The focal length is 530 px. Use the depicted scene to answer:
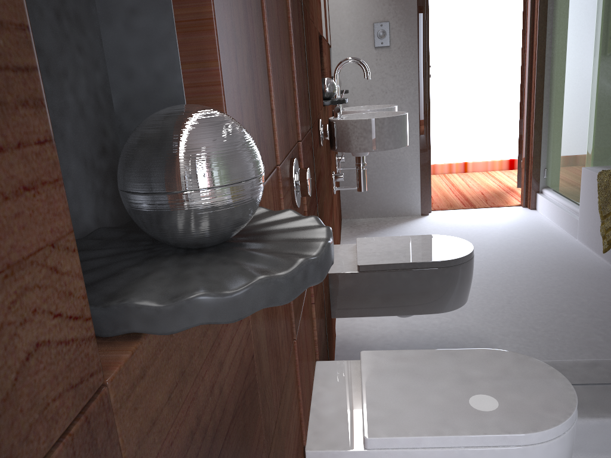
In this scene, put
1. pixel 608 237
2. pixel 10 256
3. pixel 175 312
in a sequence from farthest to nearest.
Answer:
1. pixel 608 237
2. pixel 175 312
3. pixel 10 256

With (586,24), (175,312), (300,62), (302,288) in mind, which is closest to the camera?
(175,312)

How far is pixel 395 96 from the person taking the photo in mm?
1408

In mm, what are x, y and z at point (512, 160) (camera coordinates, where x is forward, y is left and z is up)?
(1429, -560, 185)

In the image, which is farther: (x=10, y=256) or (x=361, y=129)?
(x=361, y=129)

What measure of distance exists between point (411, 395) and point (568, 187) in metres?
0.75

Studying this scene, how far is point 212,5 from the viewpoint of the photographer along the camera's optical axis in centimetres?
51

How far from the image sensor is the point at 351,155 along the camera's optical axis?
1461mm

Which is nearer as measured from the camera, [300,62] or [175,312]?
[175,312]

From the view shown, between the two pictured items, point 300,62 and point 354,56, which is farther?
point 354,56

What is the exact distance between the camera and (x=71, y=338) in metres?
0.23

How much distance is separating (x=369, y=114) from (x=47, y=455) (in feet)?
4.29

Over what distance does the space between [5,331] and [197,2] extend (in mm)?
407

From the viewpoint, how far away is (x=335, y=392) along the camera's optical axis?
46.2 inches

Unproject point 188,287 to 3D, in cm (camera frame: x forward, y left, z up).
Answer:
(31, 7, -3)

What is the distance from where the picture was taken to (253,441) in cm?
58

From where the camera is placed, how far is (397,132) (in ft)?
4.70

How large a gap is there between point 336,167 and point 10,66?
1.30 meters

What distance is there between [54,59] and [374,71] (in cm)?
107

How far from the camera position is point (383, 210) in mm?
1498

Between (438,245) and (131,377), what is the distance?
1316 millimetres

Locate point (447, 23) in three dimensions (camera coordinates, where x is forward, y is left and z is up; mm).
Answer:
(1346, -362, 523)

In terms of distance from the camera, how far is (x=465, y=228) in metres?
1.49
